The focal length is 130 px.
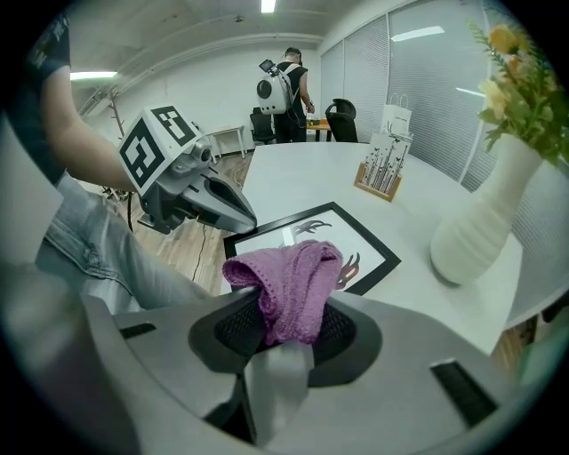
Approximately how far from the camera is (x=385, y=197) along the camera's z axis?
26.7cm

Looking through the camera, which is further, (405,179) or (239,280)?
(405,179)

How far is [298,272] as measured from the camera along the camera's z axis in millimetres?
86

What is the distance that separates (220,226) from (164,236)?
5.784 ft

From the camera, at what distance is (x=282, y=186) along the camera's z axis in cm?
32.7

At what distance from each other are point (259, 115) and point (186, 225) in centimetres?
303.3

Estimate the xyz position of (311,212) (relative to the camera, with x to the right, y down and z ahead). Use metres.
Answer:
(0.043, -0.019, 0.226)

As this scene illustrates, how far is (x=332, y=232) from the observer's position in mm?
197

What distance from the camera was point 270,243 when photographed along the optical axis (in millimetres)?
188

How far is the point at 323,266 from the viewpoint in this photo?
0.298 ft

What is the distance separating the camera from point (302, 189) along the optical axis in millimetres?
310

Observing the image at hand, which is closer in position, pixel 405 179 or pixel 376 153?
pixel 376 153

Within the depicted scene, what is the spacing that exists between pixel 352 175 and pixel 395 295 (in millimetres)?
338

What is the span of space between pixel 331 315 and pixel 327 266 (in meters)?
0.034

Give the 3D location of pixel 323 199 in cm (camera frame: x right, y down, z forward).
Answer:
(7.7, -5.2, 27.6)

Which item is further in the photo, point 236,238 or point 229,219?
point 236,238

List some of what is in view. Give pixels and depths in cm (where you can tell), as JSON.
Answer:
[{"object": "bunched purple cloth", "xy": [289, 275], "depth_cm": 8.6}, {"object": "backpack", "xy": [283, 84]}]

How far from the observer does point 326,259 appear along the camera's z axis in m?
0.096
